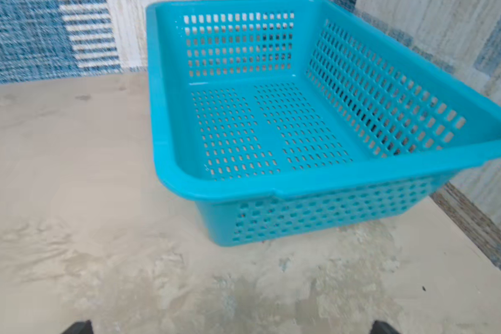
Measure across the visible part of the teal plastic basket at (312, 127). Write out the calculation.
True size ≈ 26.1 cm
Edges: (152, 126), (495, 104)
Size in pixels = √((495 - 152)² + (126 - 104)²) = 344 px
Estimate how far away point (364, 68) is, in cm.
33.4
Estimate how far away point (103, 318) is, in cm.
20.6
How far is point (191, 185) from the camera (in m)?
0.151
